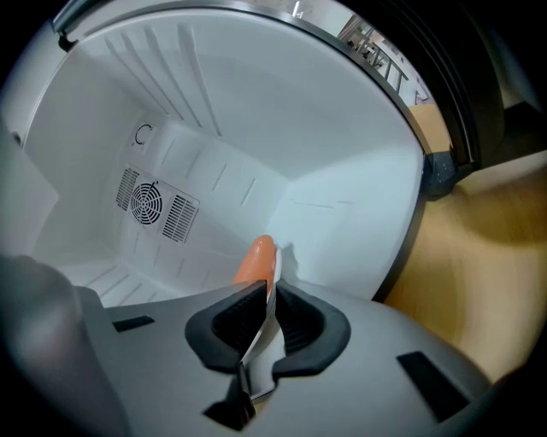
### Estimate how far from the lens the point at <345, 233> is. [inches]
3.5 in

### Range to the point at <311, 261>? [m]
0.110 m

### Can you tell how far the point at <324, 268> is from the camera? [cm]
9.4 cm

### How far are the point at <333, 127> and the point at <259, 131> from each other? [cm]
9.1 cm

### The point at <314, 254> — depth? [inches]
4.4 in

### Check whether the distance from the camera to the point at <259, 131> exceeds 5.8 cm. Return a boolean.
true

